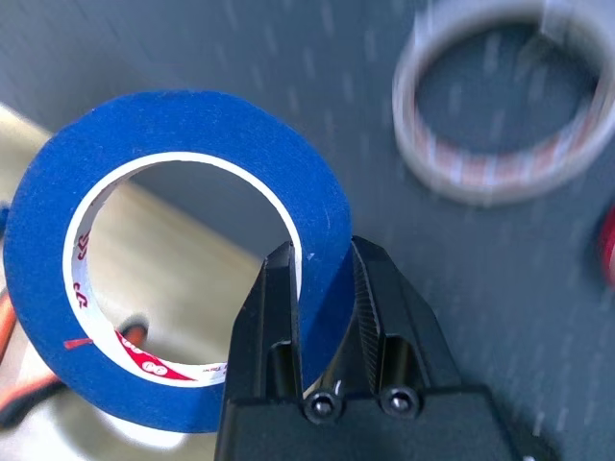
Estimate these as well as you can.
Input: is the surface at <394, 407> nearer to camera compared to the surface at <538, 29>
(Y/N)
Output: Y
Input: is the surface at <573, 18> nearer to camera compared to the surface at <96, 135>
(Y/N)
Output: N
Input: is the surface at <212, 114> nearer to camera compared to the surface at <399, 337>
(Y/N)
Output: N
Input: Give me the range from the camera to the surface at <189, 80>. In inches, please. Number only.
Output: 11.7
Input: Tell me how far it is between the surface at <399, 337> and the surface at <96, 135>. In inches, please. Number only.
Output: 4.3
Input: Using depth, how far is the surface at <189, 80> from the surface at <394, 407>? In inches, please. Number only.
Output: 11.5
